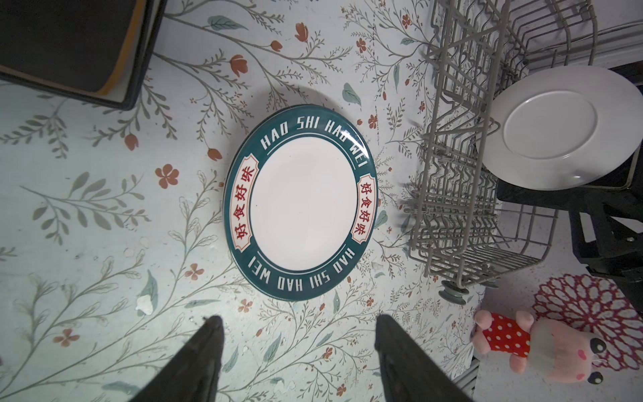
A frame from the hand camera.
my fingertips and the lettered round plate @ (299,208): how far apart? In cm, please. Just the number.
13.7
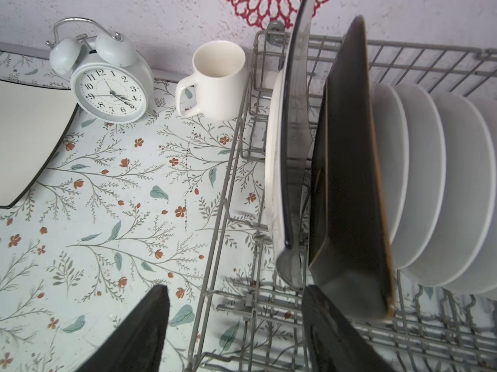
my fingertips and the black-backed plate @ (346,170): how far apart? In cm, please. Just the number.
9.2
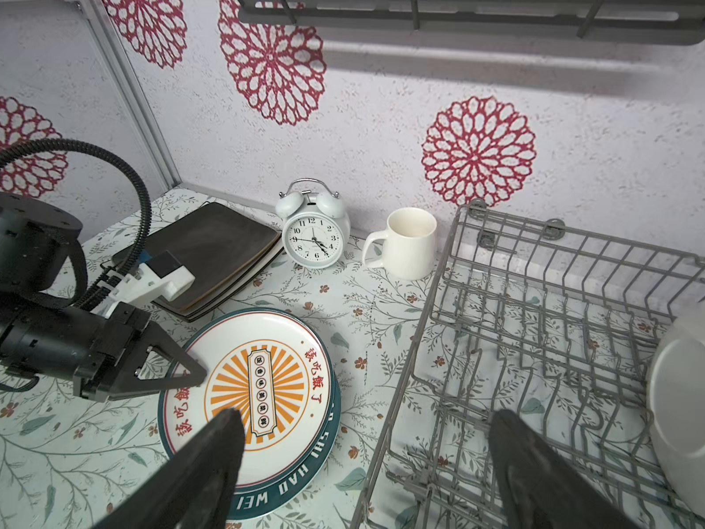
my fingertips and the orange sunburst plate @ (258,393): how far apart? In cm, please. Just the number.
29.9
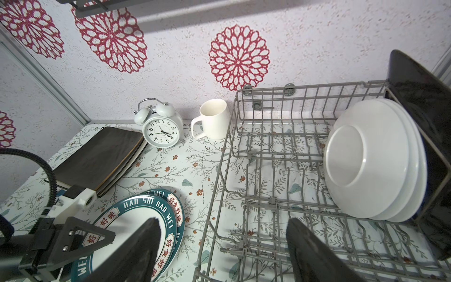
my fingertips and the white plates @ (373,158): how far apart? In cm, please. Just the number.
23.8
